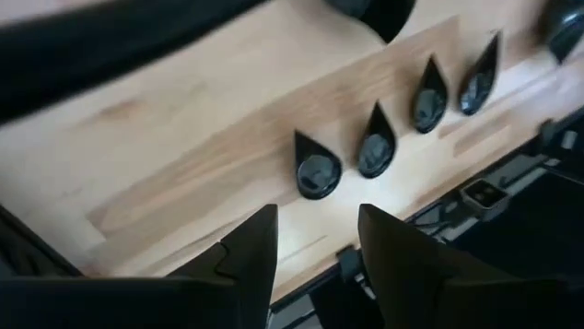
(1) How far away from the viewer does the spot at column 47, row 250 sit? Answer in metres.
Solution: 0.219 metres
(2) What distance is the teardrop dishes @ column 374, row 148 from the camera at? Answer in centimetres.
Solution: 30.1 centimetres
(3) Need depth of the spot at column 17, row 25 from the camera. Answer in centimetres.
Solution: 16.5 centimetres
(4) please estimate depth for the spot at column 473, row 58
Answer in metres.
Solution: 0.322 metres
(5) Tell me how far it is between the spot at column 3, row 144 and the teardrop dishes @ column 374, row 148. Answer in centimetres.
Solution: 28.7 centimetres
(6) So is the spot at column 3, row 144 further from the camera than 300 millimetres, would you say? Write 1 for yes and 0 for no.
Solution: 0
